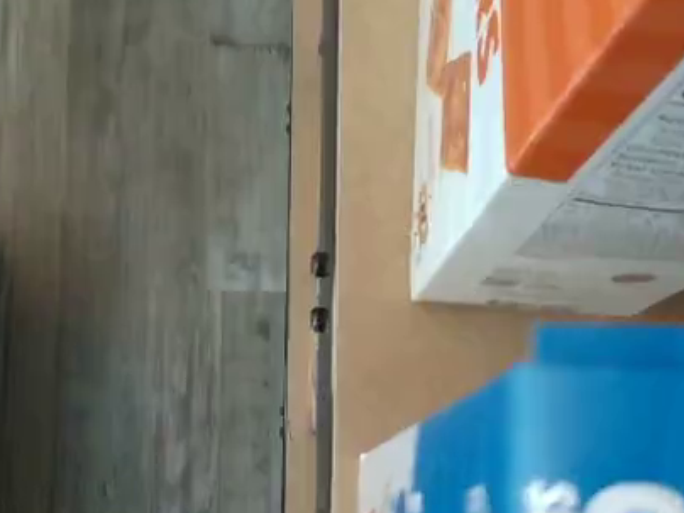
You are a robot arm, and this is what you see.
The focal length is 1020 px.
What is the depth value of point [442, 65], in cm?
About 26.8 cm.
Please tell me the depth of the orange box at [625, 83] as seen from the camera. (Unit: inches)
About 5.7 in.
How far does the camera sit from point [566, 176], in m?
About 0.187 m.
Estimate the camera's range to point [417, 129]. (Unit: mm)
About 317 mm.
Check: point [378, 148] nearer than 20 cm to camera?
Nope.
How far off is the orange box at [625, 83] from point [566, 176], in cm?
About 4.3 cm.
